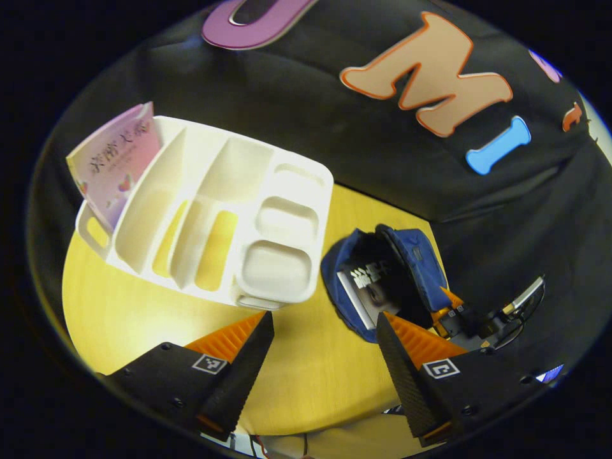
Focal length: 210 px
Euclidean the spot at (199, 113)–the blue schoolbag at (348, 299): 571 millimetres
camera range to the blue schoolbag at (348, 299): 400 millimetres
the white bookshelf at (221, 217) depth (from camera): 411 millimetres
